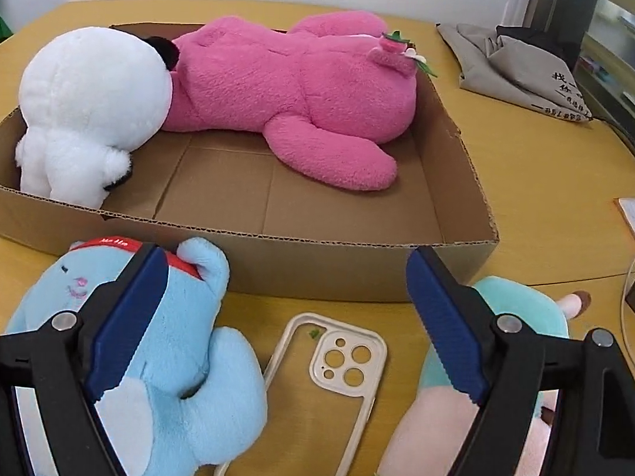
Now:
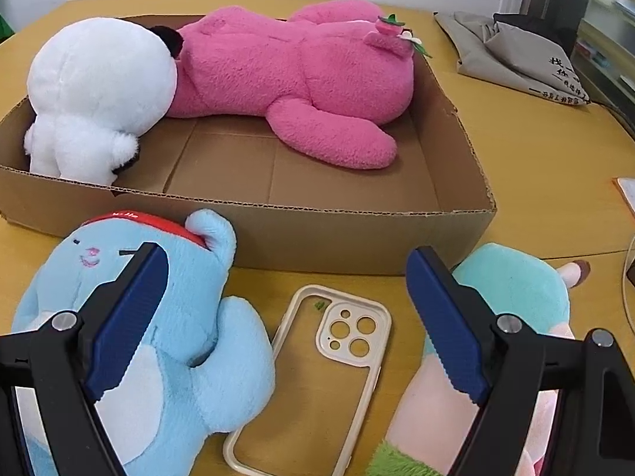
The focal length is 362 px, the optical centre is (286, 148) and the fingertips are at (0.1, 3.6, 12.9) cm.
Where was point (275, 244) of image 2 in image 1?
[269, 271]
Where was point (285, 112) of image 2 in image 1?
[283, 130]
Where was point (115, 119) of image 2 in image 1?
[107, 134]
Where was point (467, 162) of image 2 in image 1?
[470, 187]
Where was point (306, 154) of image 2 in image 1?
[304, 174]
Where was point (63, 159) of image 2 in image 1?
[54, 175]
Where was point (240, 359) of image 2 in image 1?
[232, 391]
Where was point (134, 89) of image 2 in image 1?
[127, 104]
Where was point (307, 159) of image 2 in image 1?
[305, 179]
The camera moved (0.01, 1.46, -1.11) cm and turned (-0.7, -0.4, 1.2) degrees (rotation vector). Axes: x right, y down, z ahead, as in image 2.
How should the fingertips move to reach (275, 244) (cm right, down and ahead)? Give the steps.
Same point in image 1: (269, 271)
Lens distortion: too large to triangulate
Depth by eye ≈ 25.1 cm
Right of the camera = (x − centre x) × depth / focal length = (275 − 286) × 25.1 / 362 = -0.8 cm
Down from the camera = (y − centre y) × depth / focal length = (244 − 148) × 25.1 / 362 = 6.7 cm
Offset = (right, down, depth) − fingertips = (-0.8, 6.7, 25.1) − (0.1, 3.6, 12.9) = (-0.9, 3.1, 12.2) cm
Would closing now pinch that exact spot? no
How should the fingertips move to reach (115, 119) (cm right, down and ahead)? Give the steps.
Same point in image 1: (107, 134)
Lens distortion: too large to triangulate
Depth by eye ≈ 30.4 cm
Right of the camera ≈ -15.6 cm
Down from the camera ≈ -2.7 cm
Offset = (right, down, depth) − fingertips = (-15.6, -2.7, 30.4) − (0.1, 3.6, 12.9) = (-15.7, -6.3, 17.5) cm
Would closing now pinch that exact spot? no
